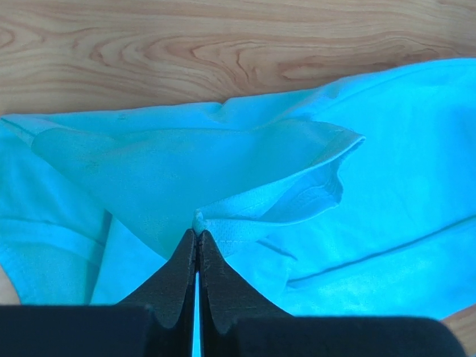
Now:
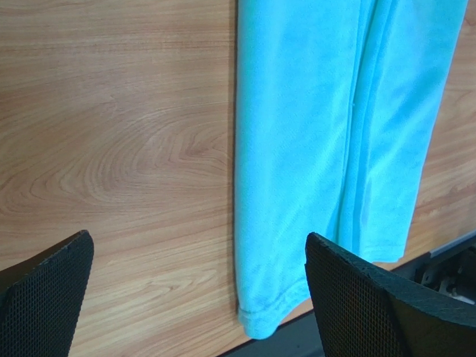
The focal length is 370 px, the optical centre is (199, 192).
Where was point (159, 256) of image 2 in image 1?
out of view
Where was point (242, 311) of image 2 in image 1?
out of view
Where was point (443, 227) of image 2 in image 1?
[458, 341]
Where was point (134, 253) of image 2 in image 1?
out of view
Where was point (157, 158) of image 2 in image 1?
hidden
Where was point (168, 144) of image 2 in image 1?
hidden
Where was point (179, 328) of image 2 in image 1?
out of view
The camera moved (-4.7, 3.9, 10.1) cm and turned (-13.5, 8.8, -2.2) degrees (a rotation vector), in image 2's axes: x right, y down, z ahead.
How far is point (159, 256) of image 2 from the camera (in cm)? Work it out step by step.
Same point in image 1: out of view, so can't triangulate
Depth ≈ 23.2 cm
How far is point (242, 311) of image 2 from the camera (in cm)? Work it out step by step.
Same point in image 1: out of view, so can't triangulate
Depth ≈ 28.2 cm
